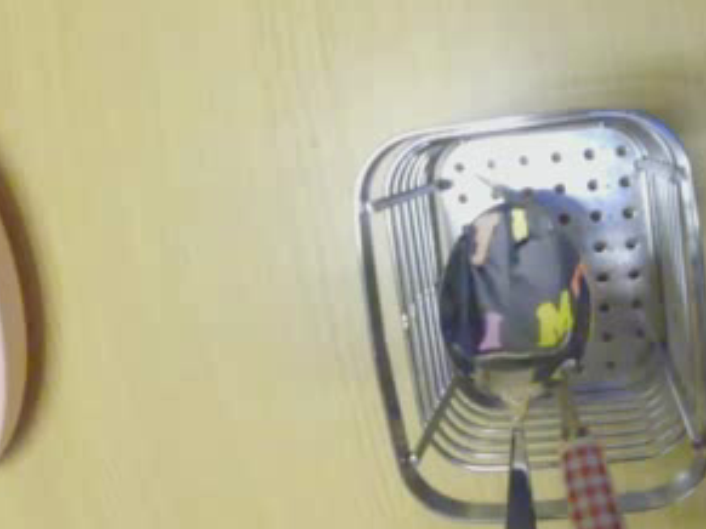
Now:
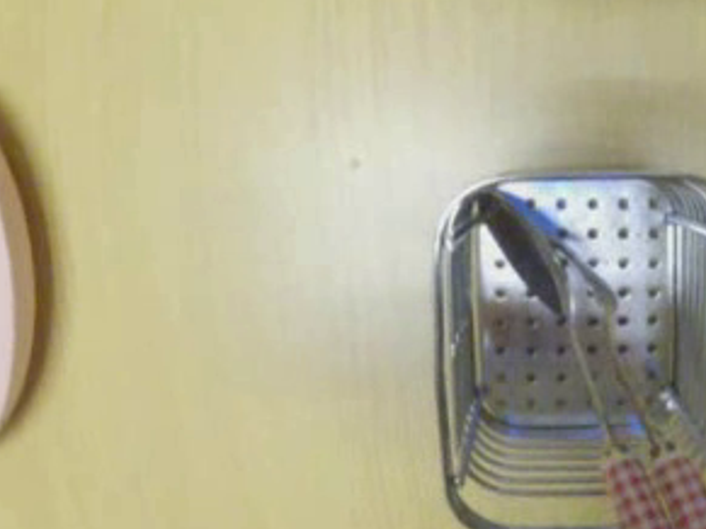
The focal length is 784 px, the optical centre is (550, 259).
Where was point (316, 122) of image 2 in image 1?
[274, 108]
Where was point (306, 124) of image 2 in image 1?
[265, 111]
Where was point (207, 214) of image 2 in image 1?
[179, 212]
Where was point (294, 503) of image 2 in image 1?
[300, 496]
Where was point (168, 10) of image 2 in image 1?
[120, 15]
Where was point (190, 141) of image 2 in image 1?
[155, 141]
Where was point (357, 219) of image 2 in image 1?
[326, 201]
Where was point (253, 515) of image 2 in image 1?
[262, 511]
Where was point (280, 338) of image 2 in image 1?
[265, 329]
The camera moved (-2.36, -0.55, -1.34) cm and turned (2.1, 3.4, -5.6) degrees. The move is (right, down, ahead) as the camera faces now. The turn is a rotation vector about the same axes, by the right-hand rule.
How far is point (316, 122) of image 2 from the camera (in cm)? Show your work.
Match in image 1: (274, 108)
Lens distortion: too large to triangulate
Estimated depth ≈ 27.7 cm
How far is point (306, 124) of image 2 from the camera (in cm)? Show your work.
Match in image 1: (265, 111)
Lens distortion: too large to triangulate
Estimated depth ≈ 27.8 cm
